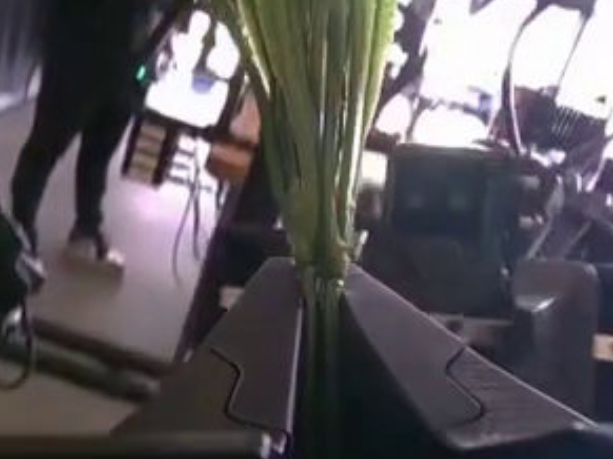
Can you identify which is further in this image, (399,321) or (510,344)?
(510,344)

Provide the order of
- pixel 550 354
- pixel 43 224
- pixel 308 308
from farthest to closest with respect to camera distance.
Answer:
1. pixel 43 224
2. pixel 550 354
3. pixel 308 308

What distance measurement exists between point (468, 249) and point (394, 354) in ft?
0.76

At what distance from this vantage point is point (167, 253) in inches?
121.50

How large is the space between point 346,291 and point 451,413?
32 mm

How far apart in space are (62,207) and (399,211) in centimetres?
303.7

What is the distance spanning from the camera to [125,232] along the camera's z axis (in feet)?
10.21

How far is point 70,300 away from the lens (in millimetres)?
2451

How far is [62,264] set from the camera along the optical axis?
8.737ft

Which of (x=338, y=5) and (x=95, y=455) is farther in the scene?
(x=338, y=5)

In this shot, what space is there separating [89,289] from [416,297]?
2454 millimetres

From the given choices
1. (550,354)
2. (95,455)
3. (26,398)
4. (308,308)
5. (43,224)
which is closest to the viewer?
(95,455)

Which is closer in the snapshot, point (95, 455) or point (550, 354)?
point (95, 455)

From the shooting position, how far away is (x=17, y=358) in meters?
0.77

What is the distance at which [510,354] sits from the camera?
0.835ft

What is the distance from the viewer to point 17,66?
3.92 meters

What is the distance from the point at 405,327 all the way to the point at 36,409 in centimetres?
214.1

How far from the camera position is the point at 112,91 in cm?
210.5

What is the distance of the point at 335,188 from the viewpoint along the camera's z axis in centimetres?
10.5

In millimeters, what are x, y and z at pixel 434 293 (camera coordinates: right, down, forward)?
(52, 26, 289)

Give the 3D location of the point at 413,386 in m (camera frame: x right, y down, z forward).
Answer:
(0.010, 0.015, 0.069)

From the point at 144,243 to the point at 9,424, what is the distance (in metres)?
1.28

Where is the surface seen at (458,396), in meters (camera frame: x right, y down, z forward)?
(0.014, 0.016, 0.066)
